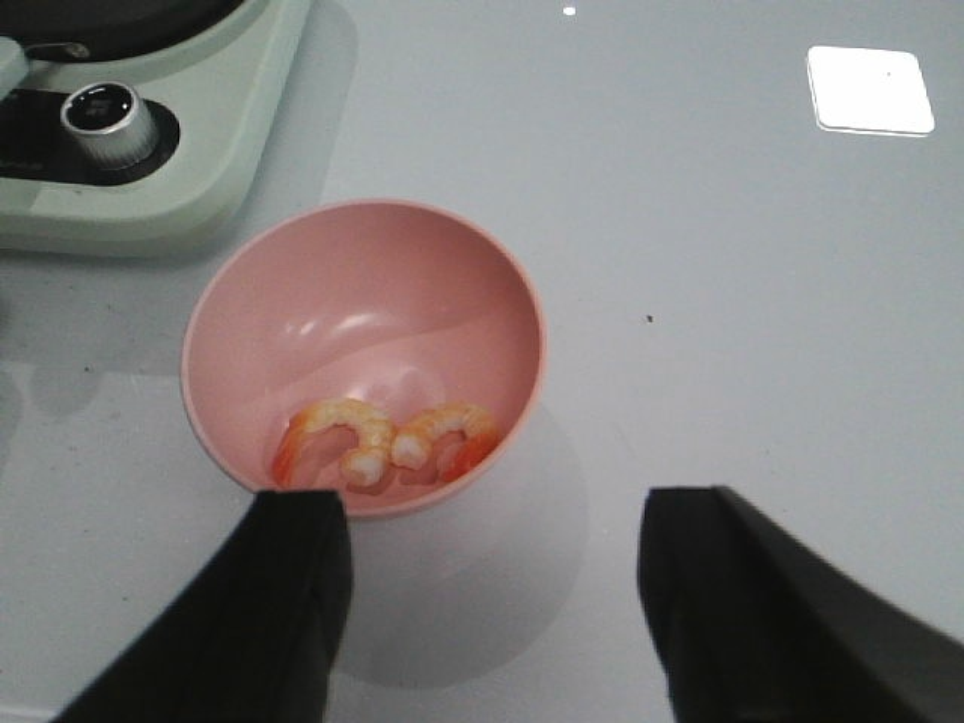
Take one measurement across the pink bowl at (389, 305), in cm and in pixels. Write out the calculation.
Actual size ≈ 13.1 cm
Opposite edges: (194, 311), (533, 398)
Size in the image = √((533 - 194)² + (398 - 311)²) = 350 px
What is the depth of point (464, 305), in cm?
32.1
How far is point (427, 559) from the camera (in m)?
0.29
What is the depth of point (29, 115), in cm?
32.7
